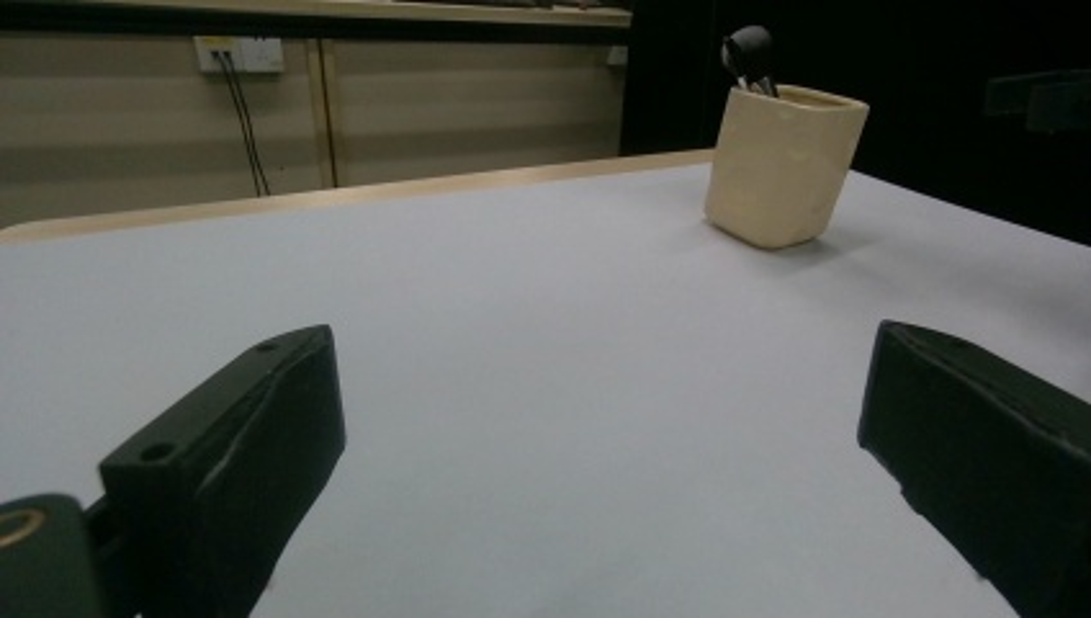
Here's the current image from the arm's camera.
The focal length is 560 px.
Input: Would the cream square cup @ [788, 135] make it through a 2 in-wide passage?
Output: No
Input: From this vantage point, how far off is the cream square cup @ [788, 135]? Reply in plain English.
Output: The cream square cup @ [788, 135] sits 38.7 cm from the camera.
